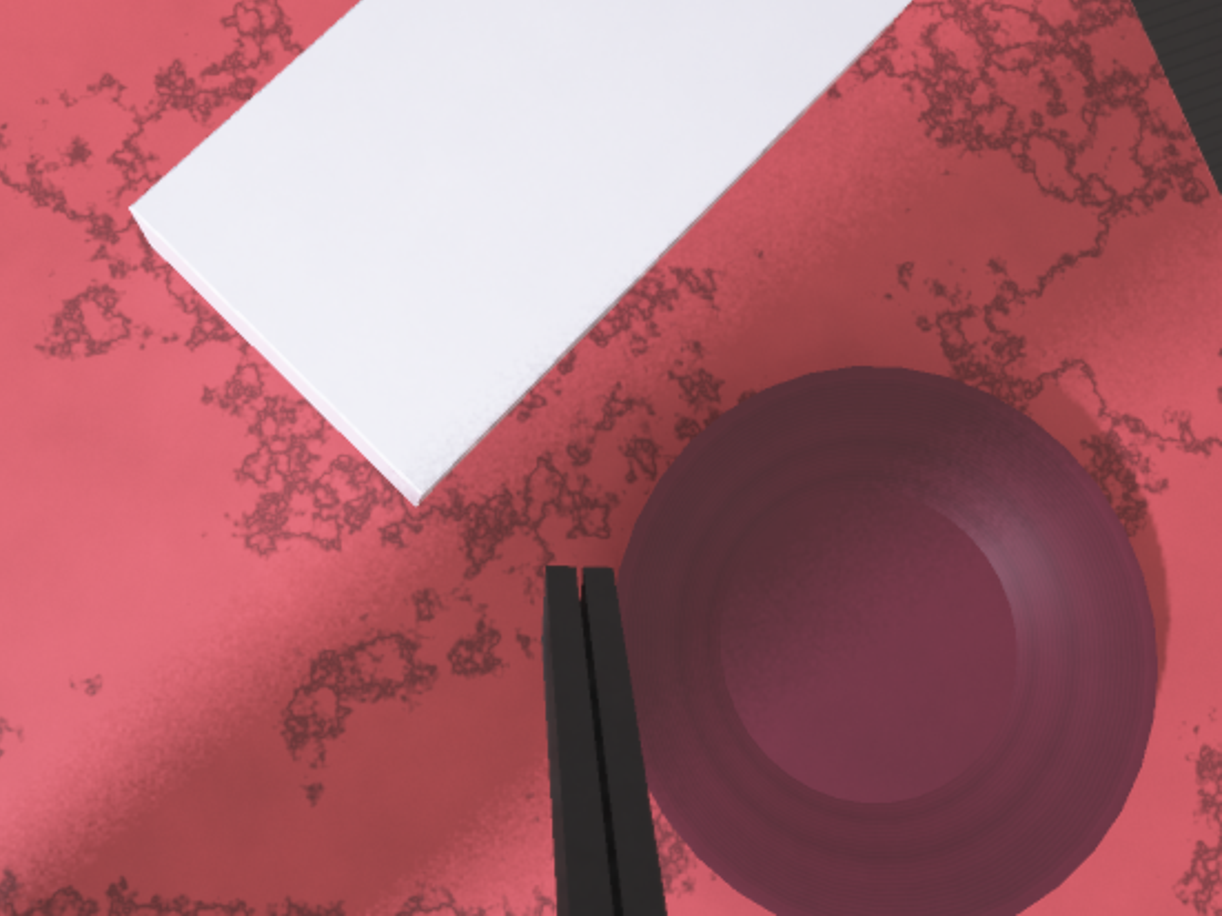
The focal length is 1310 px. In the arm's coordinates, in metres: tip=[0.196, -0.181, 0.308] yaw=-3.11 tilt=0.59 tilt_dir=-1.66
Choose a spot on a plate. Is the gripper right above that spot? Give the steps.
Plate: at (886, 648)
Spot straight below the gripper: (452, 606)
Error right in the picture ~ 0.132 m
Error up in the picture ~ -0.009 m
Picture right, in the arm's axes = (cos(yaw), sin(yaw)) = (cos(-3.11), sin(-3.11)) = (-1.000, -0.032)
Picture up, in the arm's axes = (-sin(yaw), cos(yaw)) = (0.032, -1.000)
Move = error right * picture right + error up * picture up = 0.132 * (-1.000, -0.032) + (-0.009) * (0.032, -1.000) = (-0.132, 0.005) m
Goal = tip + move = (0.196, -0.181) + (-0.132, 0.005) = (0.064, -0.176) m
Distance to move = sqrt((-0.132)**2 + 0.005**2) = 0.132 m
Lined up (within 0.02 m)? 0.132 >= 0.02, so no
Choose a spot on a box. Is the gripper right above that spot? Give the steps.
Box: at (515, 134)
Spot straight below the gripper: (452, 606)
Error right in the picture ~ 0.011 m
Error up in the picture ~ 0.133 m
Picture right, in the arm's axes = (cos(yaw), sin(yaw)) = (cos(-3.11), sin(-3.11)) = (-1.000, -0.032)
Picture up, in the arm's axes = (-sin(yaw), cos(yaw)) = (0.032, -1.000)
Move = error right * picture right + error up * picture up = 0.011 * (-1.000, -0.032) + 0.133 * (0.032, -1.000) = (-0.007, -0.133) m
Goal = tip + move = (0.196, -0.181) + (-0.007, -0.133) = (0.189, -0.314) m
Distance to move = sqrt((-0.007)**2 + (-0.133)**2) = 0.133 m
Lined up (within 0.02 m)? 0.133 >= 0.02, so no
